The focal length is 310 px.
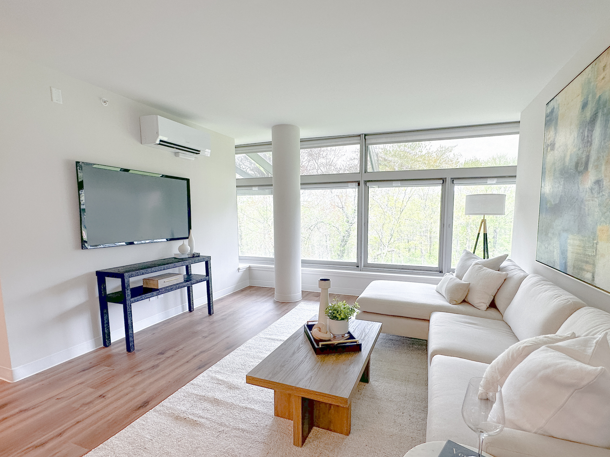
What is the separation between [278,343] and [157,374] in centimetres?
110

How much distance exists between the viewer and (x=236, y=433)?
5.93 ft

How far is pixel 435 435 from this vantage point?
4.01ft

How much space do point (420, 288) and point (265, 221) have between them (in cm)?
314

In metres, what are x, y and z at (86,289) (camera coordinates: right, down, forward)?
(-2.10, 0.60, 3.01)

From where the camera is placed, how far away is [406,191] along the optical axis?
15.8 ft

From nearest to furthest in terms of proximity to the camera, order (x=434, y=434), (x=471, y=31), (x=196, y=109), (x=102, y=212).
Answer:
1. (x=434, y=434)
2. (x=471, y=31)
3. (x=102, y=212)
4. (x=196, y=109)

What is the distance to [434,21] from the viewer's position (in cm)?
208

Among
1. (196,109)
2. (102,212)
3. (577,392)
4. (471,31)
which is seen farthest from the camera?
(196,109)

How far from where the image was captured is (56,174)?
9.20 ft

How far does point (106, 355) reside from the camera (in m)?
2.91

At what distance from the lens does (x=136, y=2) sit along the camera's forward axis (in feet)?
6.33

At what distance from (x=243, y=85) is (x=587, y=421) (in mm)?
3297

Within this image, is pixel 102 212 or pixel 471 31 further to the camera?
pixel 102 212

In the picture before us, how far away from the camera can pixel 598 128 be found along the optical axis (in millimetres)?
1856

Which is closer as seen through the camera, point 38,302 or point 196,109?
point 38,302

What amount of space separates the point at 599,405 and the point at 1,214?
3651 millimetres

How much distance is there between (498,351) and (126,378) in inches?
109

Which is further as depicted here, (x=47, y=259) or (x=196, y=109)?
(x=196, y=109)

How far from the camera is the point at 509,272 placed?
277 cm

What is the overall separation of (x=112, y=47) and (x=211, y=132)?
2296 mm

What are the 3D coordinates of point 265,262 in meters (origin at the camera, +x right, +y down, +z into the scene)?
(-0.72, 0.66, 5.78)

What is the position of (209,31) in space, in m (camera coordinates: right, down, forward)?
(-0.64, -1.32, 2.22)
